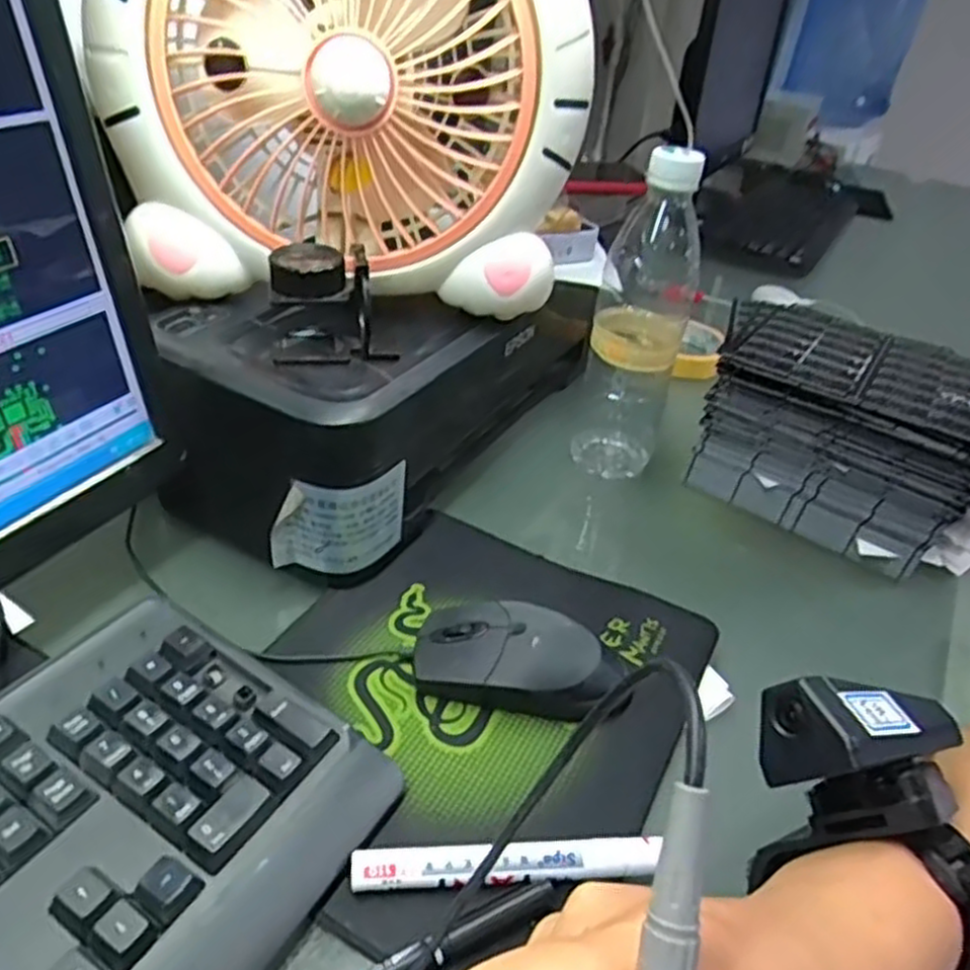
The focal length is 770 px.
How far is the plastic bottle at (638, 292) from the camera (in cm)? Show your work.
Opposite edges: (686, 147), (598, 476)
Actual span ≈ 24.3 cm
Span in the image = √((686 - 598)² + (476 - 147)²) = 341 px
Depth = focal length × actual span / span in the image = 770 × 24.3 / 341 = 54.9 cm
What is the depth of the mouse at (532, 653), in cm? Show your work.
Opposite edges: (416, 638), (622, 676)
Actual span ≈ 11.0 cm
Span in the image = √((622 - 416)² + (676 - 638)²) = 209 px
Depth = focal length × actual span / span in the image = 770 × 11.0 / 209 = 40.5 cm
